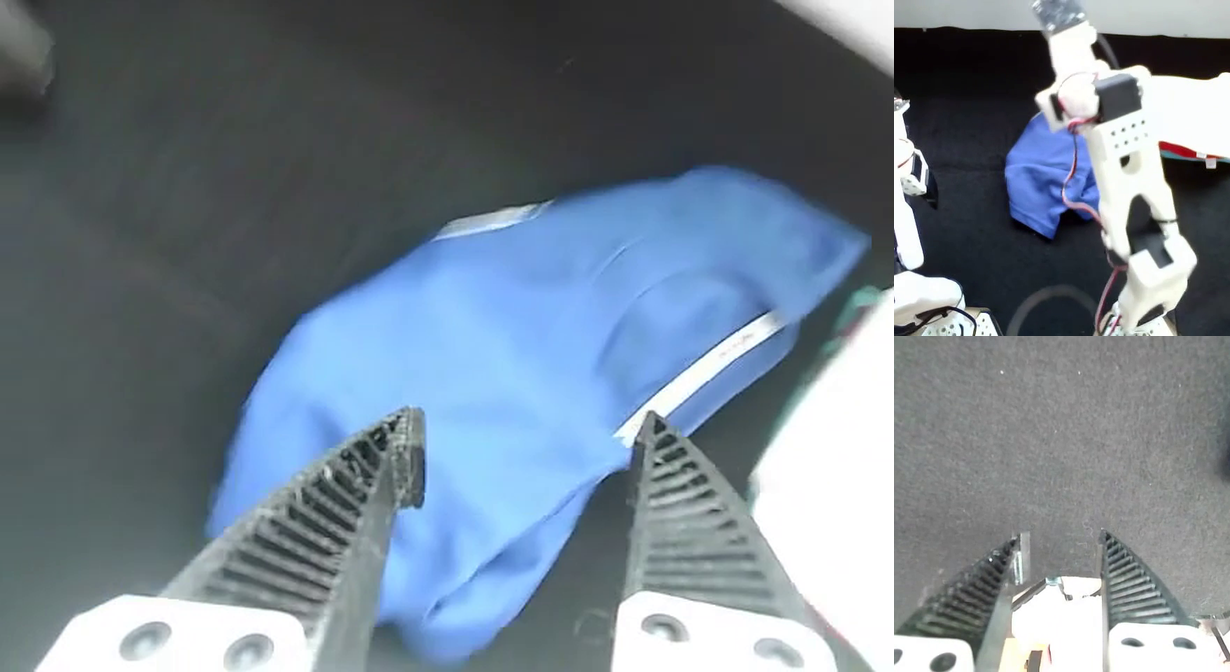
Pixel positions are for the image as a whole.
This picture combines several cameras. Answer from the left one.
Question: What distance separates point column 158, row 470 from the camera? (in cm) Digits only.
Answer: 31.7

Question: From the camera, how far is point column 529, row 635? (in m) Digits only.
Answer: 0.302

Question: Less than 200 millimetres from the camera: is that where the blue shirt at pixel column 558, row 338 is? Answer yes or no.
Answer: No

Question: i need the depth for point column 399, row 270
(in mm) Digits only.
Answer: 305

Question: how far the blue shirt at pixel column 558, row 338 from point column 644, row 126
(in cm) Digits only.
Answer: 13.4

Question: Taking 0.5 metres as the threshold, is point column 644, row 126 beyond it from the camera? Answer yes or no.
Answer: No

